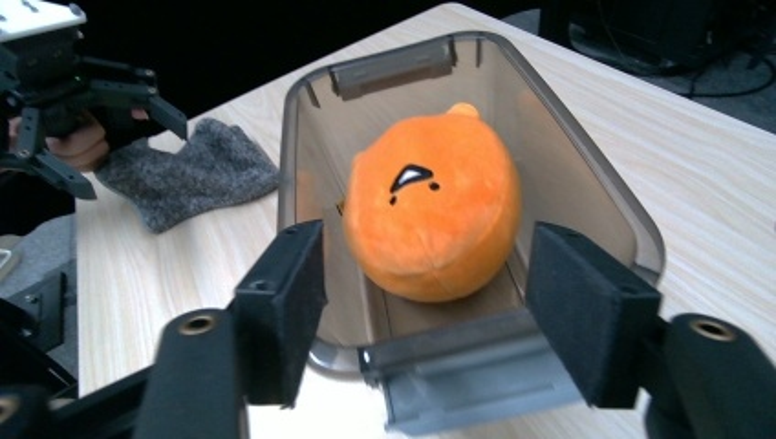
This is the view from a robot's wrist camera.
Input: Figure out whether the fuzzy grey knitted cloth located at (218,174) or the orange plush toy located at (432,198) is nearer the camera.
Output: the orange plush toy
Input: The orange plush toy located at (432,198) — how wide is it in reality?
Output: 11.3 cm
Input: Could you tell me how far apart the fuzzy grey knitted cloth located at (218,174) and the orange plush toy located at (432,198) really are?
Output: 26.0 cm
